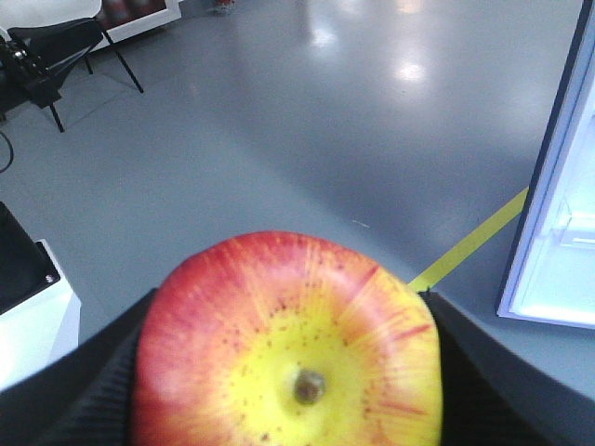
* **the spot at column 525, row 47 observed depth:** 244.6 centimetres
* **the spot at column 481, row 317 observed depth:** 128.5 centimetres
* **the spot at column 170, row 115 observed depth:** 234.1 centimetres
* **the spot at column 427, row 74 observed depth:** 235.7 centimetres
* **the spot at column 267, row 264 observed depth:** 9.5 centimetres
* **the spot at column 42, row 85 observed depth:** 39.7 centimetres
